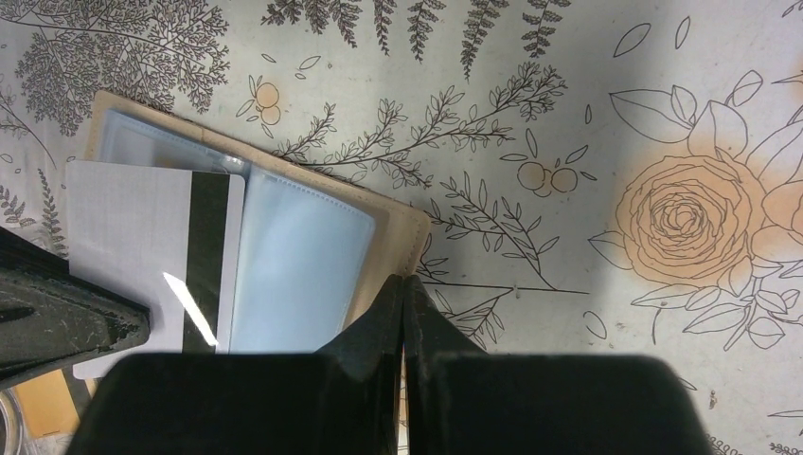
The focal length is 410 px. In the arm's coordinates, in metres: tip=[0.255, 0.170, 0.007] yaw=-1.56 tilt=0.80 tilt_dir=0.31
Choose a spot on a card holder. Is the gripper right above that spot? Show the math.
Card holder: at (305, 241)
Where the gripper would land: (407, 279)
Error right in the image ≈ -0.040 m
Error up in the image ≈ 0.014 m
Image right, in the arm's axes = (cos(yaw), sin(yaw)) = (cos(-1.56), sin(-1.56)) = (0.011, -1.000)
Image up, in the arm's axes = (-sin(yaw), cos(yaw)) = (1.000, 0.011)
Move = error right · image right + error up · image up = -0.040 · (0.011, -1.000) + 0.014 · (1.000, 0.011) = (0.014, 0.040) m
Goal = tip + move = (0.255, 0.170) + (0.014, 0.040) = (0.269, 0.210) m
Length of the move = √(0.014² + 0.040²) = 0.042 m
Lined up (within 0.02 m)? 0.042 ≥ 0.02, so no
